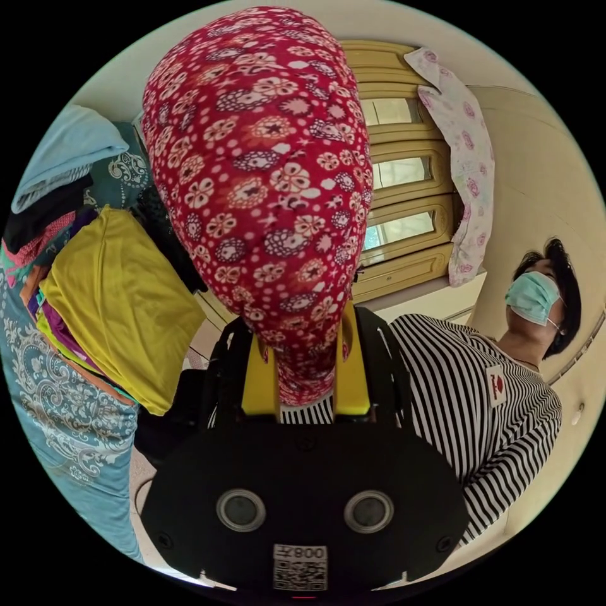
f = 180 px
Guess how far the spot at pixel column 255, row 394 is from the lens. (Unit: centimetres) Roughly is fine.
Approx. 7 cm
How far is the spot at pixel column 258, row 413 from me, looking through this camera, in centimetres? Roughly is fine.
Approx. 6 cm
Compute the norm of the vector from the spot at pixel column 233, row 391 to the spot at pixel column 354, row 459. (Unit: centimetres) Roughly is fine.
Approx. 6 cm
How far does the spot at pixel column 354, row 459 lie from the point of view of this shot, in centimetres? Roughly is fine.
Approx. 4 cm
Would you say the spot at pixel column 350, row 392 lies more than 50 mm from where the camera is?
Yep
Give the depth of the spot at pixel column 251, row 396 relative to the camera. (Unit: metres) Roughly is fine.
Approx. 0.07 m
